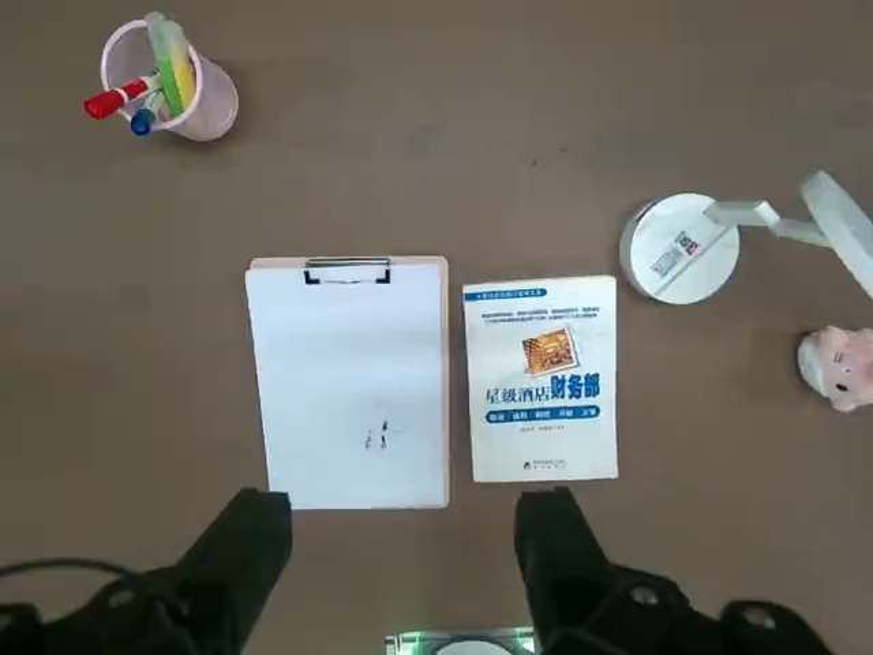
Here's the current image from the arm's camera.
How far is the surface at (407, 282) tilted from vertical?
89°
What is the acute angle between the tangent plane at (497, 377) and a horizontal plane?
3°
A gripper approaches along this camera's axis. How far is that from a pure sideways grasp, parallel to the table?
79°
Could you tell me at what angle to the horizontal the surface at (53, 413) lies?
0°
